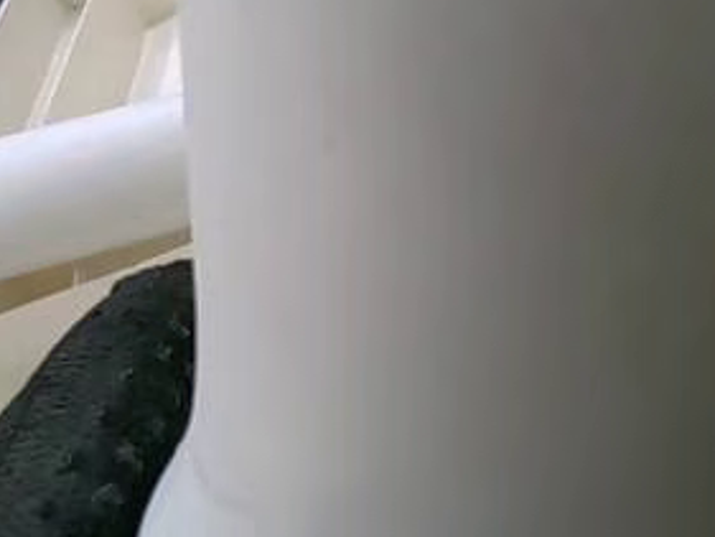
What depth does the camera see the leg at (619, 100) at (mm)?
48 mm

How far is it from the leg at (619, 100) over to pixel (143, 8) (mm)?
406 mm

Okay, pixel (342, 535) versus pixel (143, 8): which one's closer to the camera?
Pixel (342, 535)

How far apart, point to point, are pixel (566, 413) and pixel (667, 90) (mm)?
18 mm

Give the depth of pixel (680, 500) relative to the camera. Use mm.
58 mm

